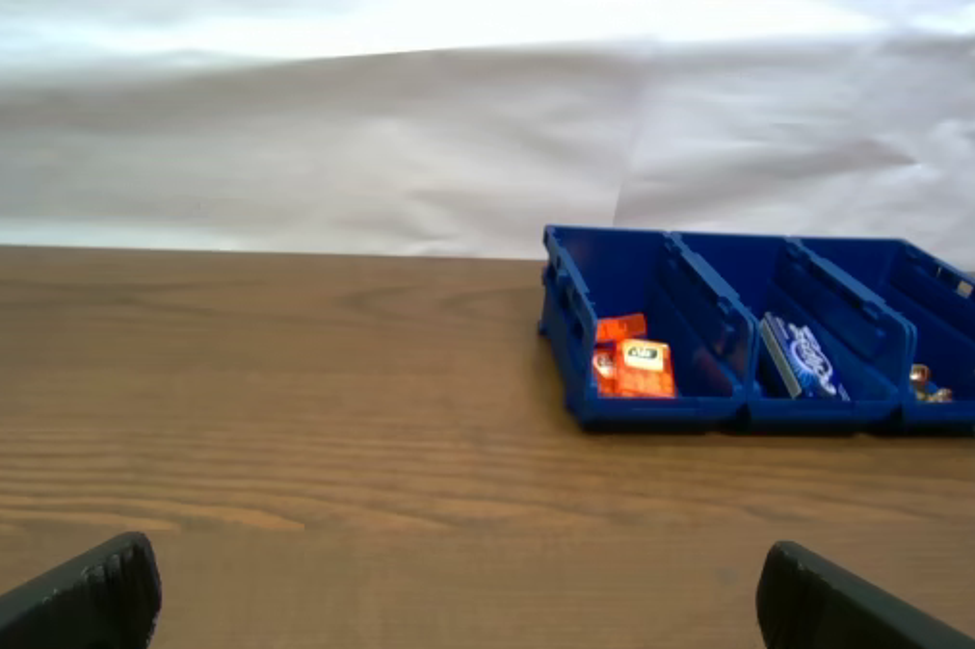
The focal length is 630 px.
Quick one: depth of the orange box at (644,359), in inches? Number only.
16.2
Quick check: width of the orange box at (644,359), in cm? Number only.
3.5
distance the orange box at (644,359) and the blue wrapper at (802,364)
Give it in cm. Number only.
10.3
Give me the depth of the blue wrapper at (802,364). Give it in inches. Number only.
16.1
